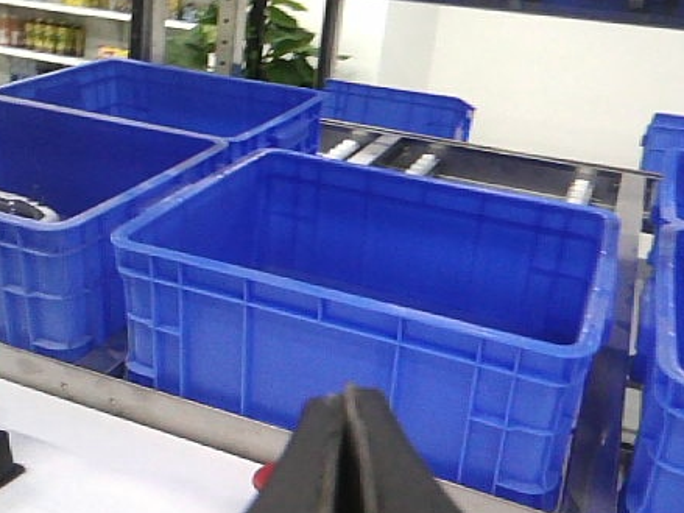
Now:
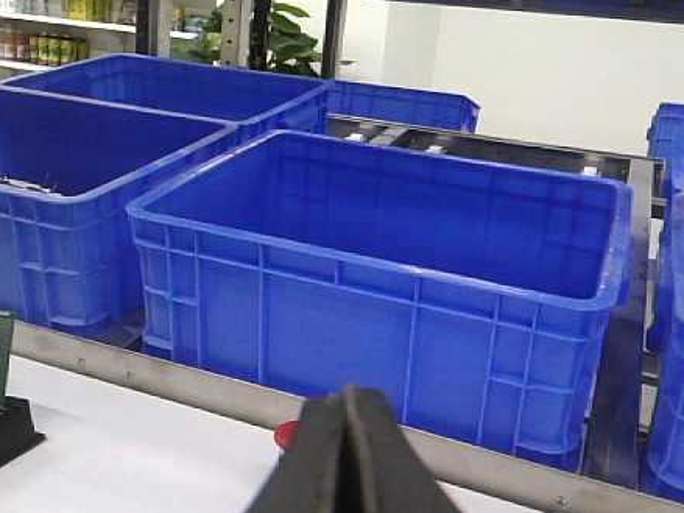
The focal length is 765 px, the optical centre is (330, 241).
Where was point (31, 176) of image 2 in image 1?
[19, 189]
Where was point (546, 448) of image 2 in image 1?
[525, 488]
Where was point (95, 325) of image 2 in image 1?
[79, 349]
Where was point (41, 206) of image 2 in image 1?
[25, 232]
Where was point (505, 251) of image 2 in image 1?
[492, 276]
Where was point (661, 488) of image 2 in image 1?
out of view
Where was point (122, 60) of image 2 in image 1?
[114, 65]
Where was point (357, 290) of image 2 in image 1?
[340, 328]
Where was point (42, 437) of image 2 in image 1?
[21, 468]
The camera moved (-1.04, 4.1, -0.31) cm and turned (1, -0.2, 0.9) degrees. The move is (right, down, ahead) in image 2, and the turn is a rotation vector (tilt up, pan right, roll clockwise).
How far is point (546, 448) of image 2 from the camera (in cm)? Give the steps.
In image 1: (525, 488)
Lens distortion: small
With the camera's turn undone = (525, 488) rotated by (-1, 0.2, -0.9) degrees = (533, 500)
Parallax in y = 500 - 448 = 52 px
Pixels from centre = 500 - 241 = 259 px
Depth = (focal length × move down - pixels from centre × move ahead) / parallax = (765 × 4.1 - 259 × (-0.31)) / 52 = (3136.5 - (-80.29)) / 52 = 3216.79 / 52 = 61.9 cm
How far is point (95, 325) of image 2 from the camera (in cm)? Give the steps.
In image 1: (79, 349)
Lens distortion: small
With the camera's turn undone = (79, 349) rotated by (-1, 0.2, -0.9) degrees = (83, 366)
Parallax in y = 366 - 325 = 41 px
Pixels from centre = 366 - 241 = 125 px
Depth = (focal length × move down - pixels from centre × move ahead) / parallax = (765 × 4.1 - 125 × (-0.31)) / 41 = (3136.5 - (-38.75)) / 41 = 3175.25 / 41 = 77.4 cm
